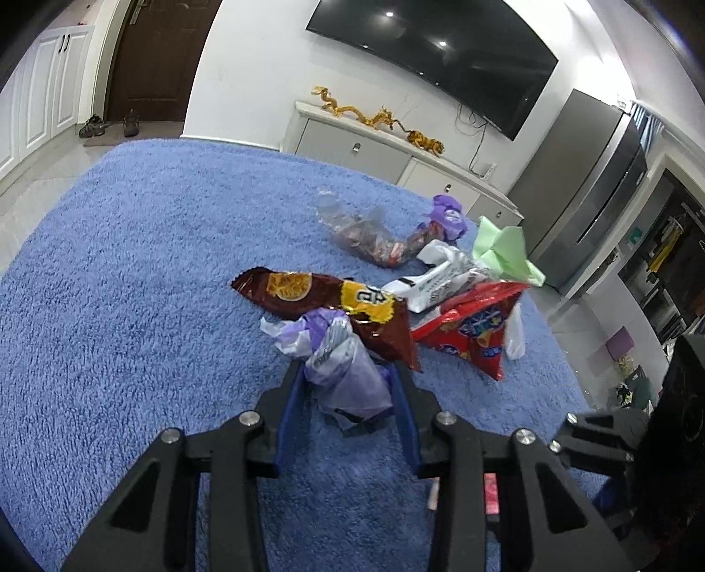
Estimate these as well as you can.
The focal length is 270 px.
Depth estimate for point <220, 112>, please.
43.1 inches.

Let me know the depth of point <148, 141>.
9.3 inches.

Distance of point <276, 101> from camera < 20 inches? Yes or no?
No.

So which is further, point <319, 72> or point <426, 288>?
Point <319, 72>.

What's the distance from my viewpoint to point <424, 86>?
47.0 inches.

What's the distance to point <406, 361> from the camera position?
5.5 inches.

Could you tell me how far apart point <319, 72> and point <424, 86> really are?
24.3 inches.

